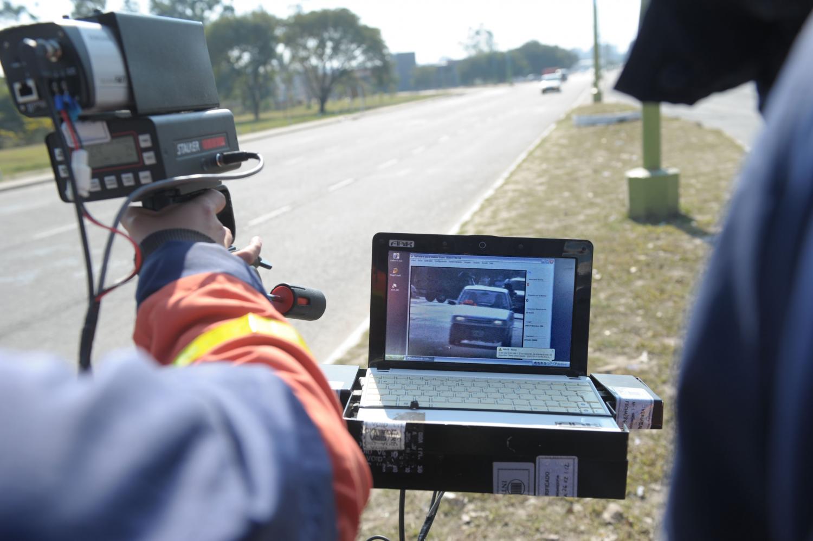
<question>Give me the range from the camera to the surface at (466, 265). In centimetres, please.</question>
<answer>123.5 centimetres.</answer>
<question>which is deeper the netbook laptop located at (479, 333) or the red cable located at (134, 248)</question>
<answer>The netbook laptop.</answer>
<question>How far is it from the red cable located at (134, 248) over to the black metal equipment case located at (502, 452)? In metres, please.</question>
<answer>0.432 metres.</answer>
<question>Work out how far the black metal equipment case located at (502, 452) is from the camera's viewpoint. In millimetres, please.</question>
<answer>1075 millimetres.</answer>
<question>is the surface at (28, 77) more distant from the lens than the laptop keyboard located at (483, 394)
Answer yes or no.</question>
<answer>No.</answer>
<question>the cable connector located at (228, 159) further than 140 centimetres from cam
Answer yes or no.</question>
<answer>No.</answer>
